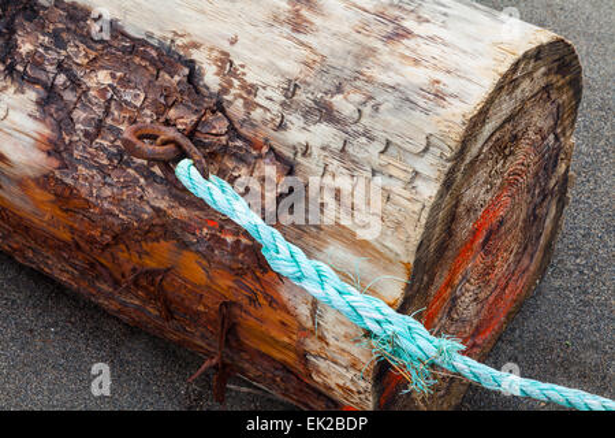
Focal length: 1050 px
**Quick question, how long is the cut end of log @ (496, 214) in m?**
Probably 0.49 meters.

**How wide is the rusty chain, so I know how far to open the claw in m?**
Looks like 0.04 meters.

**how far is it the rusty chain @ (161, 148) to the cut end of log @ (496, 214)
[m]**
Close to 0.44 meters.

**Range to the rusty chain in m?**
Around 1.18 meters.

